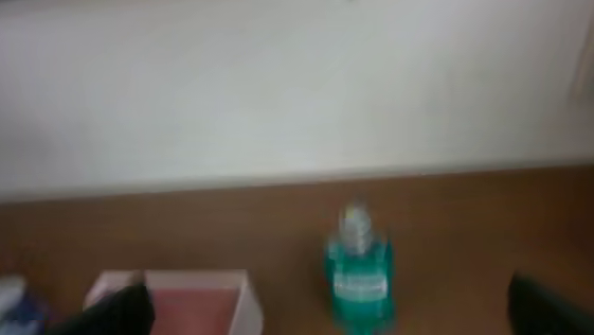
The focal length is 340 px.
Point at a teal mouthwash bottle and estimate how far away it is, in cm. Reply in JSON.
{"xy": [358, 260], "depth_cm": 35.4}
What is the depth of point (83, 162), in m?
0.724
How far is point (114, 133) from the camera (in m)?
0.673
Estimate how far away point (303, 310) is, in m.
0.457
